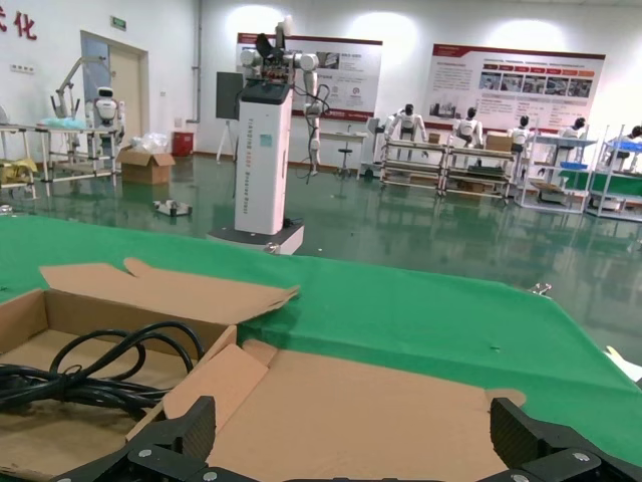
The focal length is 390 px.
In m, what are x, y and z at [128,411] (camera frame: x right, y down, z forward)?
(-0.176, 0.152, 0.353)

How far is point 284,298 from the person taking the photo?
1.810 ft

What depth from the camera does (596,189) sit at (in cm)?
523.8

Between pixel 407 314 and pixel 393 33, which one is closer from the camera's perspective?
pixel 407 314

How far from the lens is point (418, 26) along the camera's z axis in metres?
6.182

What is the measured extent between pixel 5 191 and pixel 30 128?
747 mm

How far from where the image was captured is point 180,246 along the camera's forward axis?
812 mm

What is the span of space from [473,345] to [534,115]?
22.291 ft

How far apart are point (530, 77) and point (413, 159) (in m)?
2.146

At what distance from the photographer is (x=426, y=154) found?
626.7 centimetres

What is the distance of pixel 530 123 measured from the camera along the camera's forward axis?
20.289 feet

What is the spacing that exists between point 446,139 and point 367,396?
659.3cm

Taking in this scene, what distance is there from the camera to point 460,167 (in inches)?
237.89

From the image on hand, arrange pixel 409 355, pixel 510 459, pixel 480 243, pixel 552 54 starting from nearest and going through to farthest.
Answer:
pixel 510 459
pixel 409 355
pixel 480 243
pixel 552 54

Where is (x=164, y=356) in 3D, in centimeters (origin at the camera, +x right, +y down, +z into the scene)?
(-18.4, 13.1, 45.1)

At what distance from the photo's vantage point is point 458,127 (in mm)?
6070

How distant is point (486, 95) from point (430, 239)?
361.3 cm

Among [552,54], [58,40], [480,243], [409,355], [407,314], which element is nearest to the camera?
[409,355]

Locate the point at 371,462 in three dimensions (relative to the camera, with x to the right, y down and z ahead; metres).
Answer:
(0.039, 0.176, 0.315)

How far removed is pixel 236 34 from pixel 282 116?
5.253 meters

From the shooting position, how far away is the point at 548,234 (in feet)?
14.484

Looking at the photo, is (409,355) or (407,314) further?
(407,314)

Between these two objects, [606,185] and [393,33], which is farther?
[393,33]
